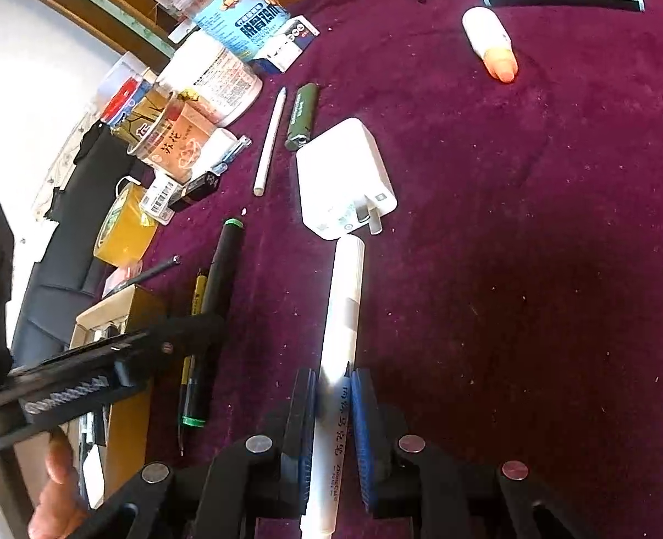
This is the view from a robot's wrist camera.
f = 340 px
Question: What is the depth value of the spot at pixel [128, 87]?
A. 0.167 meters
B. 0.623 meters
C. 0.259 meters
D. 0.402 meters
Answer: C. 0.259 meters

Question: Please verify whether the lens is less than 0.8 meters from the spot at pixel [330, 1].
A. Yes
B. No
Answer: A. Yes

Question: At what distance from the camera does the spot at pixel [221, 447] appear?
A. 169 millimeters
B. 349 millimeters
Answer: A. 169 millimeters

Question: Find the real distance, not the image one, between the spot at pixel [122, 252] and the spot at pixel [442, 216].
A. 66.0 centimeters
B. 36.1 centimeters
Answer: B. 36.1 centimeters

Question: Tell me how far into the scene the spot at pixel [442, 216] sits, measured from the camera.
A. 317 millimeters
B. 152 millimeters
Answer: B. 152 millimeters

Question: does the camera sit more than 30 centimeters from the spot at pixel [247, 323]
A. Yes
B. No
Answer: B. No

